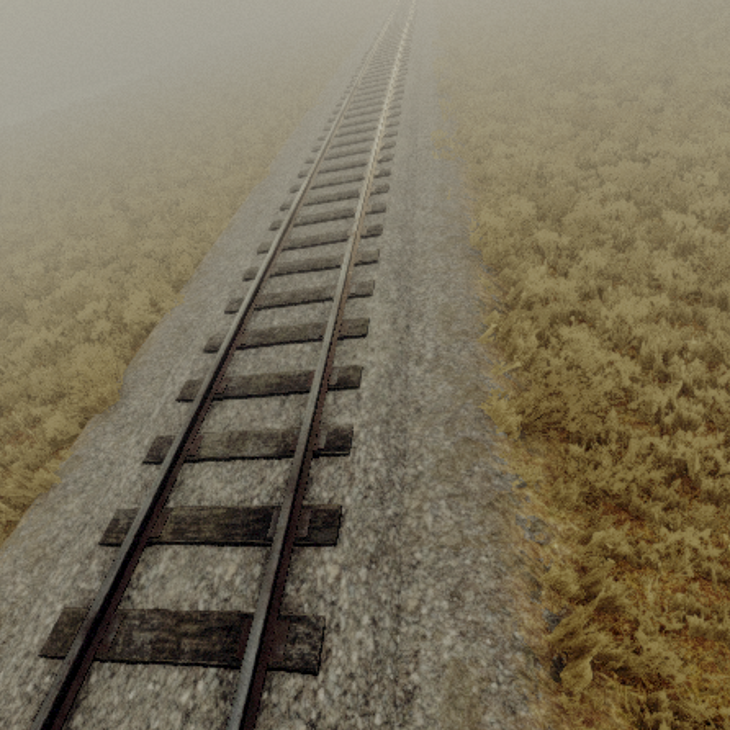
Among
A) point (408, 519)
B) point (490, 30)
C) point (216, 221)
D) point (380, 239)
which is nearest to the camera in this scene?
point (408, 519)

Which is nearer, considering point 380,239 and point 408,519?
point 408,519

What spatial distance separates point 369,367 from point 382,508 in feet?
7.01

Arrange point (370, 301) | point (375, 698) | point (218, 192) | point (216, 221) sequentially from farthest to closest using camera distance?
point (218, 192) > point (216, 221) > point (370, 301) > point (375, 698)

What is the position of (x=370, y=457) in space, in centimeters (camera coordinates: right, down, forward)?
(4, 97, 555)

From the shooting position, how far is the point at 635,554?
495 cm

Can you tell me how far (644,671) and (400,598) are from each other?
1.83 meters

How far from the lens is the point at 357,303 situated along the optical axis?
803cm

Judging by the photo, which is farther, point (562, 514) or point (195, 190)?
point (195, 190)

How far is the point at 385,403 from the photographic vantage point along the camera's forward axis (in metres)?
6.21

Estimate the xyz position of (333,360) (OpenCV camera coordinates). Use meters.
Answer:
(-0.44, -0.06, 6.87)

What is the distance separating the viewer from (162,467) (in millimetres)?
5617

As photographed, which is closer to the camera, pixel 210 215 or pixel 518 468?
pixel 518 468

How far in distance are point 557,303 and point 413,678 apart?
5.29 meters

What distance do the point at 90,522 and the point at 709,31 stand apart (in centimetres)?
2319

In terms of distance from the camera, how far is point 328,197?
38.8 feet

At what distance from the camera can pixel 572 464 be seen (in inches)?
209

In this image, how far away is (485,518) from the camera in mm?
4934

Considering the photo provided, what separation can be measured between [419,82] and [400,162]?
9.69 m

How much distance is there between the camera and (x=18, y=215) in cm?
1759

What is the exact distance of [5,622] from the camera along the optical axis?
4.86 meters
